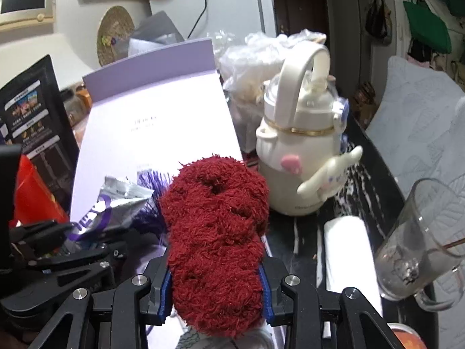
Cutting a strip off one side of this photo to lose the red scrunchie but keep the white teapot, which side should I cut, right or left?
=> left
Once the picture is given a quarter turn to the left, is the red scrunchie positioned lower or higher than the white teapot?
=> lower
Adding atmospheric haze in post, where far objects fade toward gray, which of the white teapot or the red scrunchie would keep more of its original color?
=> the red scrunchie
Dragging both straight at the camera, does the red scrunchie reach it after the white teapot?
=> no
